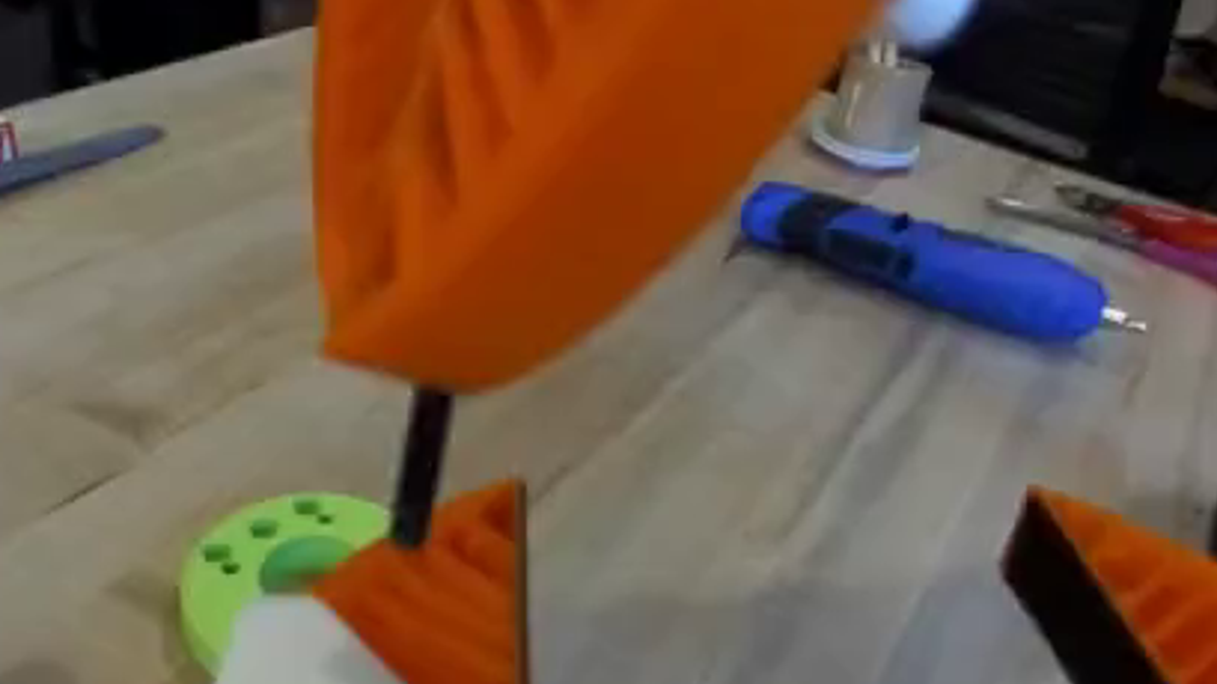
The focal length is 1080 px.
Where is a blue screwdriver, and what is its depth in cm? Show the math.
Position in the image: (1013, 289)
Edges: (743, 213), (1144, 327)
Size in the image = √((1144 − 743)² + (327 − 213)²) = 417 px
Real size ≈ 24.3 cm
Distance = focal length × real size ÷ size in the image = 1080 × 24.3 ÷ 417 = 62.9 cm
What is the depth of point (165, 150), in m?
0.659
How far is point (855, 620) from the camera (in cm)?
41.5
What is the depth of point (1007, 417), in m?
0.547
